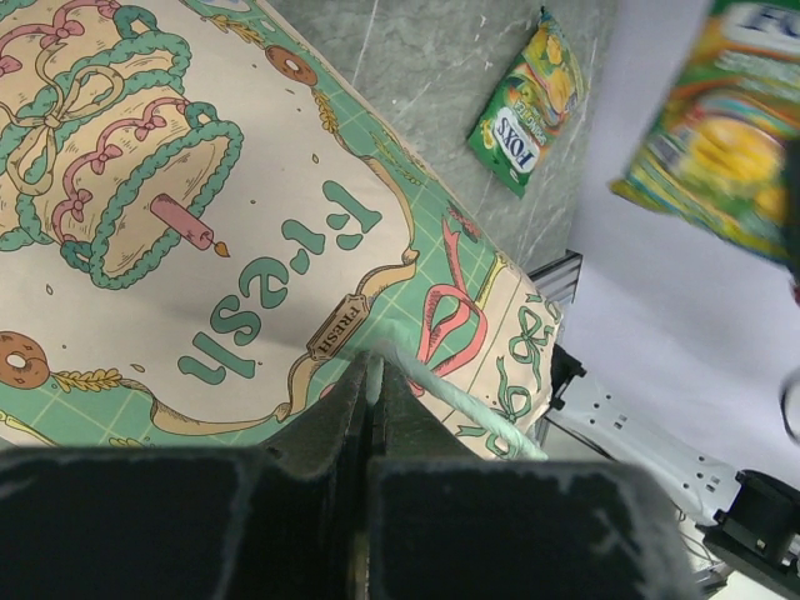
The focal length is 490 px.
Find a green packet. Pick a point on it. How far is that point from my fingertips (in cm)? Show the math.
Where the fingertips would meet: at (403, 365), depth ≈ 14.9 cm
Green packet: at (526, 113), depth ≈ 52.7 cm
Forward = object depth - fingertip depth = 52.7 - 14.9 = 37.8 cm
Right of the fingertips ≈ 13.7 cm
Down from the fingertips ≈ -22.5 cm
Straight-line distance = sqrt(forward^2 + right^2 + down^2) = sqrt(37.8^2 + 13.7^2 + (-22.5)^2) = 46.1 cm
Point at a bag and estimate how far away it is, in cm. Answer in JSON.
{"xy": [220, 228], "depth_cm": 14.6}
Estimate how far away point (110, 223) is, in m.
0.14
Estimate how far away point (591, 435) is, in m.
0.54
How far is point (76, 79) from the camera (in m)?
0.14
